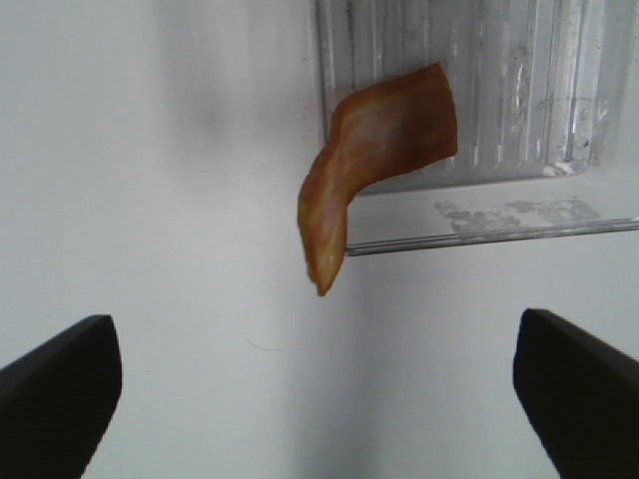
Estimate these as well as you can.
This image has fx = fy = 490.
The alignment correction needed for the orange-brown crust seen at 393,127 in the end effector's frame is 36 mm right and 32 mm up.
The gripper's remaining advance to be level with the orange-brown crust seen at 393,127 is 118 mm.
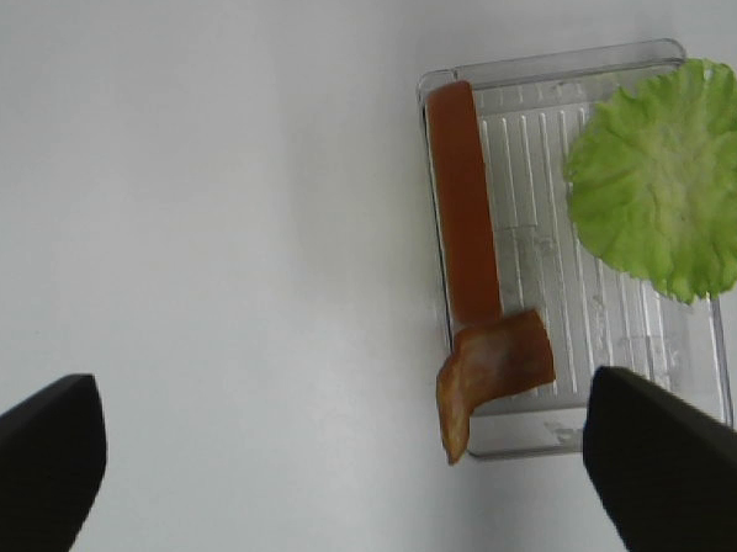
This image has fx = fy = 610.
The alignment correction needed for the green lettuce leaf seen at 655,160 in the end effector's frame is 166 mm right and 4 mm up.
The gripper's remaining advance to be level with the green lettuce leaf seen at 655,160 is 214 mm.
